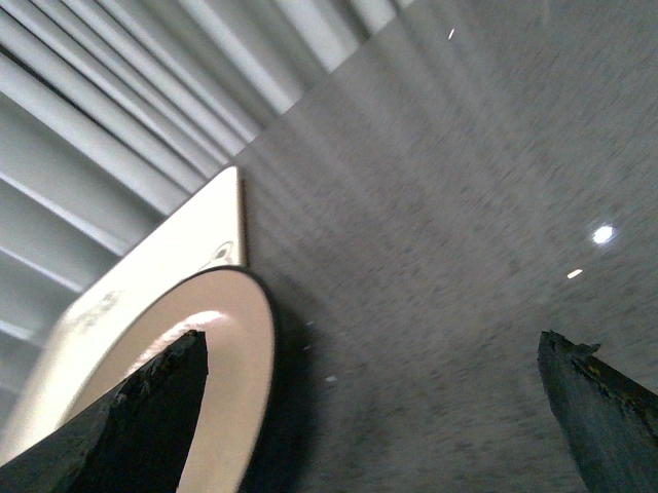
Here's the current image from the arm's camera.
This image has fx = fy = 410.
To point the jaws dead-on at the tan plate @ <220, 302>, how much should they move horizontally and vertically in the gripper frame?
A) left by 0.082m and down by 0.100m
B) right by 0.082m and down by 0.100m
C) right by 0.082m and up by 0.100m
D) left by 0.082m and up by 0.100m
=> A) left by 0.082m and down by 0.100m
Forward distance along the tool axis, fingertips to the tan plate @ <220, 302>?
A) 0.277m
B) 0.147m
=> B) 0.147m
